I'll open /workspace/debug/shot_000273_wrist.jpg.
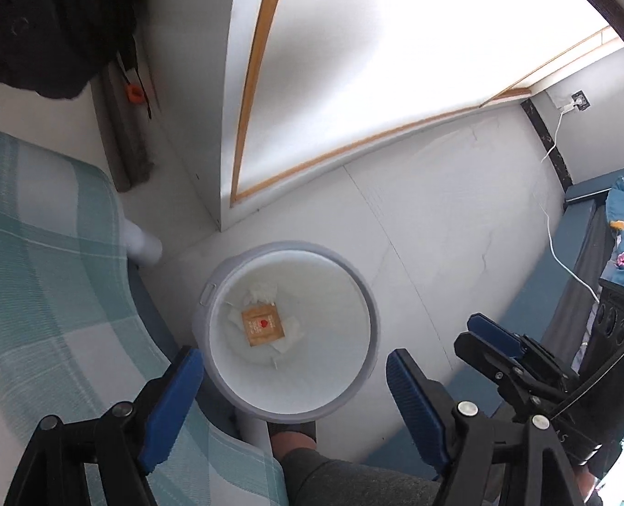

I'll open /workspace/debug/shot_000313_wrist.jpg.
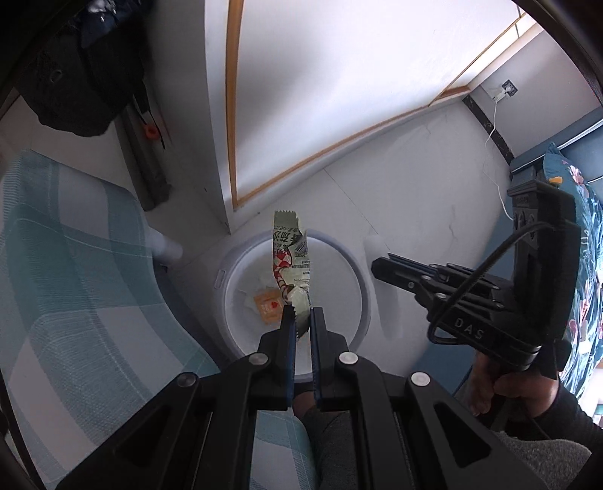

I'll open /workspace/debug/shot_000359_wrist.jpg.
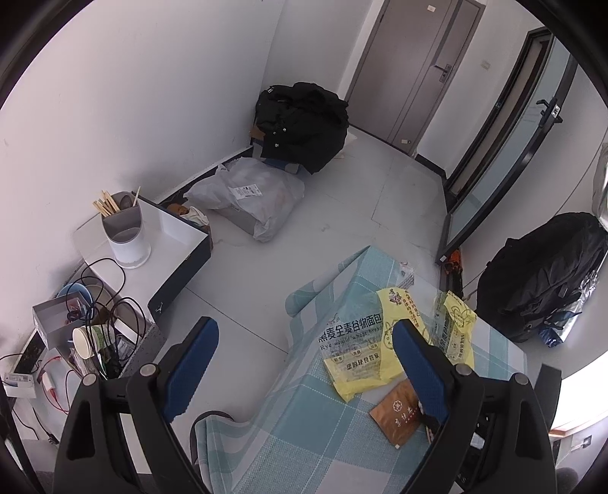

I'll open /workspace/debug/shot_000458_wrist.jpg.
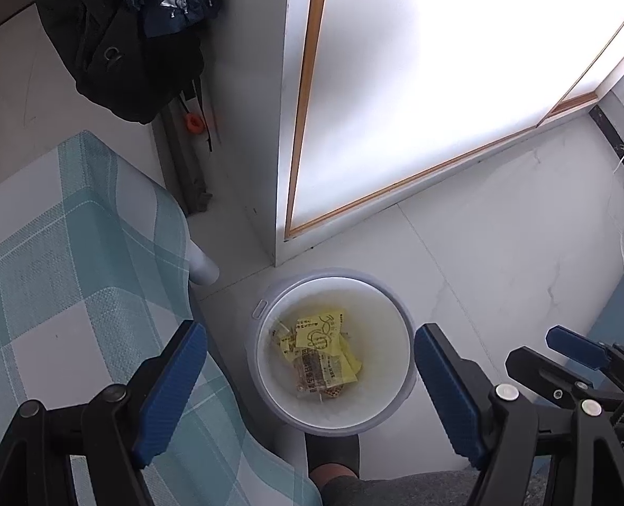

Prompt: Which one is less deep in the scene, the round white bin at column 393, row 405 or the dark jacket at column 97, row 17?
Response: the dark jacket

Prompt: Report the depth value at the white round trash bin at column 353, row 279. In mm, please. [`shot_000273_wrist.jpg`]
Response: about 317 mm

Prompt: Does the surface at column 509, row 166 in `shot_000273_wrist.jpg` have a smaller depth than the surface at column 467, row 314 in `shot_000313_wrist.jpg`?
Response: nope

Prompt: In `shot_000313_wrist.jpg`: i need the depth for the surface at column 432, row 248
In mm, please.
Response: about 628 mm

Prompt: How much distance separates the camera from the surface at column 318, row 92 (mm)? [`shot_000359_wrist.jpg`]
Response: about 812 mm

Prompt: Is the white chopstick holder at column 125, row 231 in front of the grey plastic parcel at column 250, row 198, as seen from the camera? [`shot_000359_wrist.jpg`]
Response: yep

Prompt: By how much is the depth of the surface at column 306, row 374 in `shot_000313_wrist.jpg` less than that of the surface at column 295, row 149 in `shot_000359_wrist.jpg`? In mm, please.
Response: 616 mm

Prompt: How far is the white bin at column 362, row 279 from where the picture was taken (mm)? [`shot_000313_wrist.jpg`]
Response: about 295 mm

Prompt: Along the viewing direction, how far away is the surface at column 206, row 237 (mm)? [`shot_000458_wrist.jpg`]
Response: about 616 mm

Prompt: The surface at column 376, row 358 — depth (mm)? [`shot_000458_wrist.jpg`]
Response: about 457 mm

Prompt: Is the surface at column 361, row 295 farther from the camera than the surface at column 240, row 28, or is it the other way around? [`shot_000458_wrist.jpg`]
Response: the surface at column 361, row 295

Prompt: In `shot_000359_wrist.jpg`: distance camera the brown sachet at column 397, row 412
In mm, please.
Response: about 199 mm

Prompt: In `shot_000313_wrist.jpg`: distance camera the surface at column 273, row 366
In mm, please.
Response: about 77 mm

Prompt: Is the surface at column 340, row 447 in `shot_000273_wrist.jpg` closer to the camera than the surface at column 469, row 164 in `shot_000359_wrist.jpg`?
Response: yep

